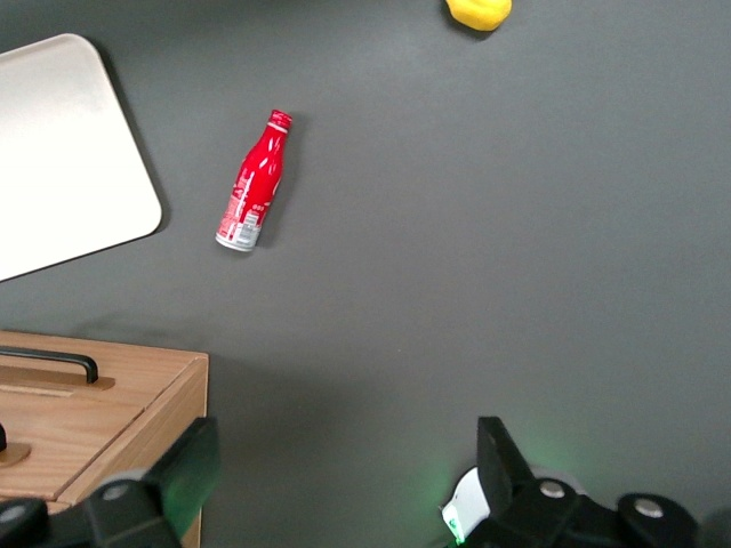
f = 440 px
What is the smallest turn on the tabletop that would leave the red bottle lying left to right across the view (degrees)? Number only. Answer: 67
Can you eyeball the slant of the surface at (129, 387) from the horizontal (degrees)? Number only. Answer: 88
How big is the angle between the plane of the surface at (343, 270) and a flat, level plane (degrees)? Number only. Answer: 0
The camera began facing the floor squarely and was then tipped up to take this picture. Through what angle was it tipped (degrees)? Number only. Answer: 12
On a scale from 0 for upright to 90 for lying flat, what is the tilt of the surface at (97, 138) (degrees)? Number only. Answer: 89
